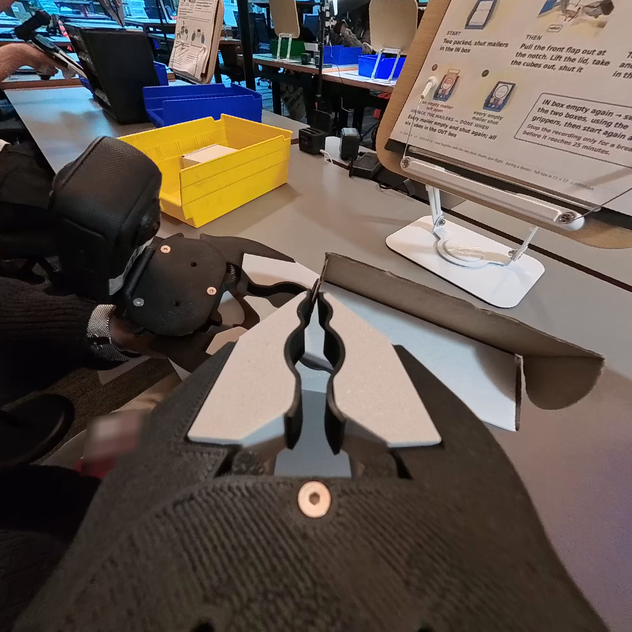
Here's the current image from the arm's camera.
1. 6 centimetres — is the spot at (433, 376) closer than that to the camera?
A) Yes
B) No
B) No
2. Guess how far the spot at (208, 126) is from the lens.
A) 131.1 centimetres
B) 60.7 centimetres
B) 60.7 centimetres
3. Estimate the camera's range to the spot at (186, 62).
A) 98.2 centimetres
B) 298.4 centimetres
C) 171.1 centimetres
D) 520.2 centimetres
A) 98.2 centimetres
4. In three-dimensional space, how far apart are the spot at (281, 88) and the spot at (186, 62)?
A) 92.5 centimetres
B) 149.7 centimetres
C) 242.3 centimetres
C) 242.3 centimetres
